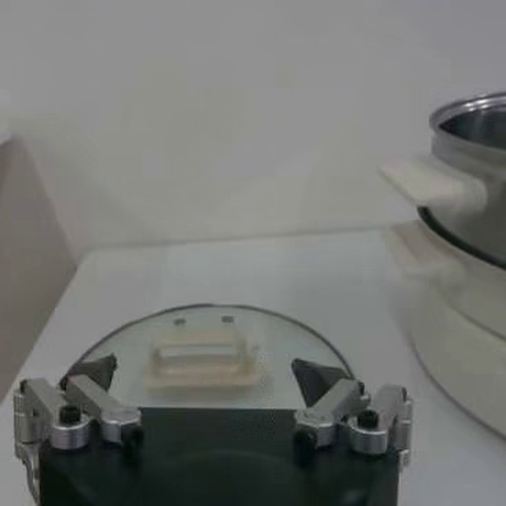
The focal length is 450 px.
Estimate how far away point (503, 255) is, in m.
0.290
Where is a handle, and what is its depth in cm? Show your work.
Pixel: (432, 184)
Opposite edges: (389, 164), (482, 209)
Span in the image = √((482 - 389)² + (209 - 164)²) = 103 px
Actual span ≈ 7.7 cm
Distance from the camera = focal length × actual span / span in the image = 450 × 7.7 / 103 = 33.6 cm
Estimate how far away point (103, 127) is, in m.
0.639
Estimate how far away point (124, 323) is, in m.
0.534
